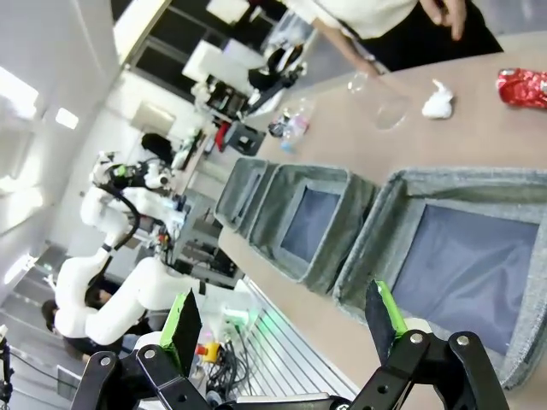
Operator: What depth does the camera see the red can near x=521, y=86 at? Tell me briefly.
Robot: About 11.8 inches.
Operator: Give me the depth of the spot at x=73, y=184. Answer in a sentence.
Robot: The spot at x=73, y=184 sits about 205.8 inches away.
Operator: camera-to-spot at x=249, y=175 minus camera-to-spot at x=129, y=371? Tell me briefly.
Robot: Something like 39.4 inches.
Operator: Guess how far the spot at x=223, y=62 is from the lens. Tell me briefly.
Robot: Somewhere near 205.6 inches.
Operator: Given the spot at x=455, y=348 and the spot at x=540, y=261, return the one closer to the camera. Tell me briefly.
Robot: The spot at x=455, y=348.
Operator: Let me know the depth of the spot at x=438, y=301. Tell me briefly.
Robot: Somewhere near 14.0 inches.
